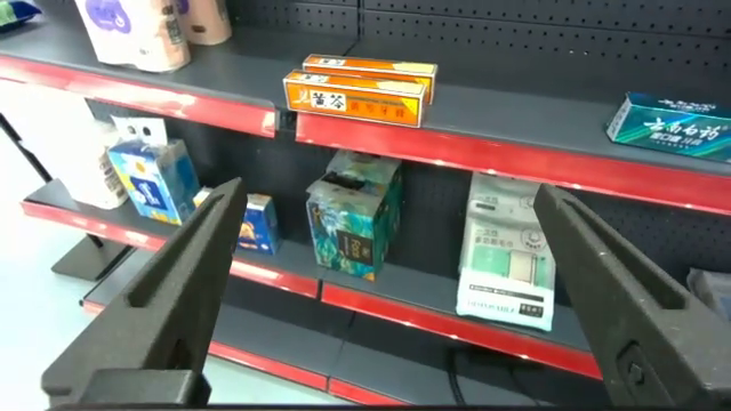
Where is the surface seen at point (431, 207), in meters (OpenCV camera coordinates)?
(0.164, -0.012, 0.930)

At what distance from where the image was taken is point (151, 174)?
771 millimetres

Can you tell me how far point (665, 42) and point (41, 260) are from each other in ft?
6.351

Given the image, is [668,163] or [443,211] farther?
[443,211]

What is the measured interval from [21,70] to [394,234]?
74.2cm

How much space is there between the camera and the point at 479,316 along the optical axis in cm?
70.1

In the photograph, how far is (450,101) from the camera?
1.724 ft

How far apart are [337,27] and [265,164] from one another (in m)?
0.399

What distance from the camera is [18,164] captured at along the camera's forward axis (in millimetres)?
1700

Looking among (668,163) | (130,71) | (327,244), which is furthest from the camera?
(327,244)

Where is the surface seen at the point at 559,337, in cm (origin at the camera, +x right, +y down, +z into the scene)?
(35.8, 23.1, 68.6)

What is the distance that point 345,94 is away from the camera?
0.470m

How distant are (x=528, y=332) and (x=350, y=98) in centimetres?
53.2

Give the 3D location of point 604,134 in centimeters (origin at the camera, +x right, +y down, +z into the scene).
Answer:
(29.9, -9.7, 46.4)

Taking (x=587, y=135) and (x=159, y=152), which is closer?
(x=587, y=135)

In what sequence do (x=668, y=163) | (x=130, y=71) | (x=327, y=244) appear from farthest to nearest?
(x=327, y=244) → (x=130, y=71) → (x=668, y=163)

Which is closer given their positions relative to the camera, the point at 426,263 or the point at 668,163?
the point at 668,163

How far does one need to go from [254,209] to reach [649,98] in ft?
2.082

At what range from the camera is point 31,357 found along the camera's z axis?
1.142 metres

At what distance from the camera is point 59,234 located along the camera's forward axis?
1.499 m

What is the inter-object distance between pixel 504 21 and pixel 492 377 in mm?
839

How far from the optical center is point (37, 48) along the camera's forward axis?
63.6 cm

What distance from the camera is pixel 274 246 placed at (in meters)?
0.800
